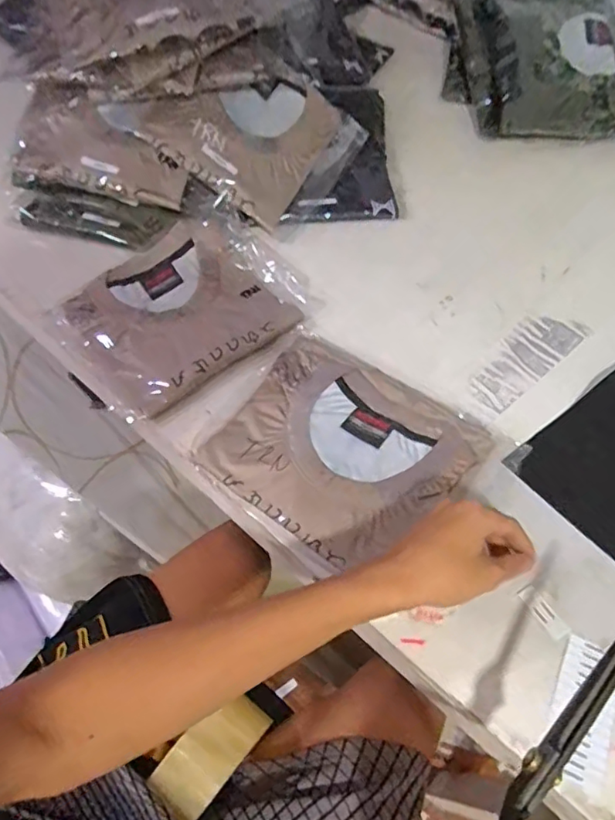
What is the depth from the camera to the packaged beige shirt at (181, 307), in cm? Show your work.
Edges: (94, 372), (273, 250)
Real size across the view ≈ 22.9 cm
Size in pixels = √((273 − 94)² + (372 − 250)²) = 217 px
Focal length ≈ 550 px
Distance = focal length × real size ÷ size in pixels = 550 × 22.9 ÷ 217 = 58.0 cm
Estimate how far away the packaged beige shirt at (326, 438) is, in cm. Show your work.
Edges: (276, 353), (454, 491)
Real size across the view ≈ 20.6 cm
Size in pixels = √((454 − 276)² + (491 − 353)²) = 225 px
Distance = focal length × real size ÷ size in pixels = 550 × 20.6 ÷ 225 = 50.4 cm
